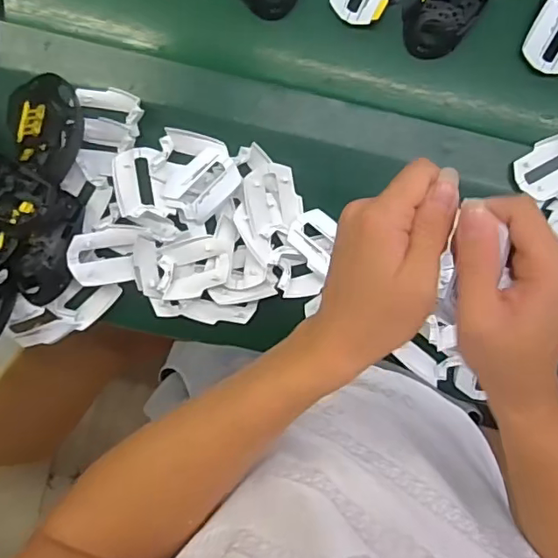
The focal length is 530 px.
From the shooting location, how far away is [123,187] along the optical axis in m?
0.572

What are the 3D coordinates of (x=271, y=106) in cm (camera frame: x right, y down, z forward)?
(-0.8, -19.5, 57.8)

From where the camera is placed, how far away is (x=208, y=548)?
1.144 ft

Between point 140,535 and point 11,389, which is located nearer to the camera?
point 140,535

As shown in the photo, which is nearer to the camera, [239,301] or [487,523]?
[487,523]

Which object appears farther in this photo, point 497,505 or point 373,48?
point 373,48

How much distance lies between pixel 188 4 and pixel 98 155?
19.3 centimetres

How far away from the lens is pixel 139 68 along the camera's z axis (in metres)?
0.580

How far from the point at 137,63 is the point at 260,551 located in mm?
490

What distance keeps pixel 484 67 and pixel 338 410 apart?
0.411m

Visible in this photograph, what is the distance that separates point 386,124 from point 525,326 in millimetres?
364

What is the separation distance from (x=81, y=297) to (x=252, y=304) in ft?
0.622

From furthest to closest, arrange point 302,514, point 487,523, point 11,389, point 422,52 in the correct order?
point 11,389
point 422,52
point 487,523
point 302,514

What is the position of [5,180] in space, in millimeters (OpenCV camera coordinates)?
(-283, -106, 579)

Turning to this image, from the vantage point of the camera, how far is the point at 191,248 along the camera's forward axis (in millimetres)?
594

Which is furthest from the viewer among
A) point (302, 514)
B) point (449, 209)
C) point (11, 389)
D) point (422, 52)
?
point (11, 389)

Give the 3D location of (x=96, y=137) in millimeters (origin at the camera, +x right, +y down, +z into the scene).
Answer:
(-192, -153, 572)

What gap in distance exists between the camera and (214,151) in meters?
0.562

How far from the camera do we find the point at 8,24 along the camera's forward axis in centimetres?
57.6

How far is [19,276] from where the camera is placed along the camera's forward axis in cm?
60.2

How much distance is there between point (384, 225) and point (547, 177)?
0.380 m

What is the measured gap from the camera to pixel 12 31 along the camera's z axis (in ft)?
1.890

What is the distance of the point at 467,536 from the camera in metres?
0.323
